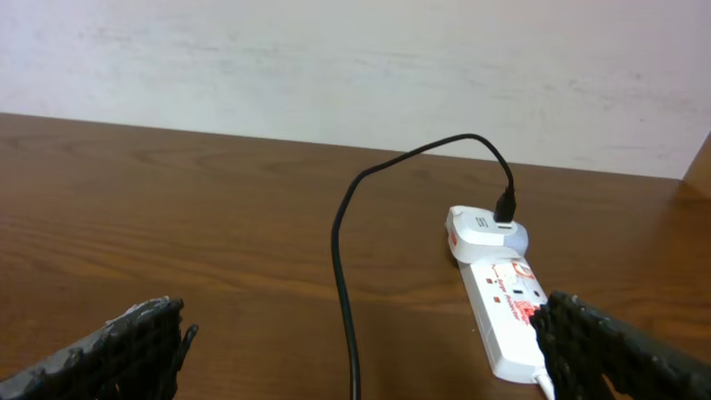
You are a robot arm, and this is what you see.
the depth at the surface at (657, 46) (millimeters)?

523 millimeters

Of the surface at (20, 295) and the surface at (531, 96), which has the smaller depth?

the surface at (20, 295)

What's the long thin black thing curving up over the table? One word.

cable

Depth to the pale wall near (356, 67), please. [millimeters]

564 millimeters

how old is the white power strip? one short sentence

Can't tell its age from a photo.

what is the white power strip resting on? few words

a brown wooden surface

